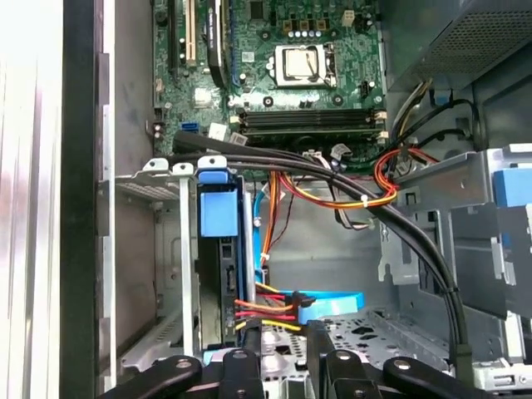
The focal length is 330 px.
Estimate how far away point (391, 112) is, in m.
0.361
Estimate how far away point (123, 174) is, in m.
0.260
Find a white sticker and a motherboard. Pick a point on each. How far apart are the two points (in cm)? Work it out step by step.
White sticker: pixel (248, 56), depth ≈ 35.2 cm
Motherboard: pixel (276, 74), depth ≈ 34.7 cm
Gap across the image ≈ 3.7 cm
Depth gap = 35.2 - 34.7 = 0.5 cm
Total distance = √(gap across the image² + depth gap²) = √(3.7² + 0.5²) = 3.7 cm
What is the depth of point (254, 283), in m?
0.204
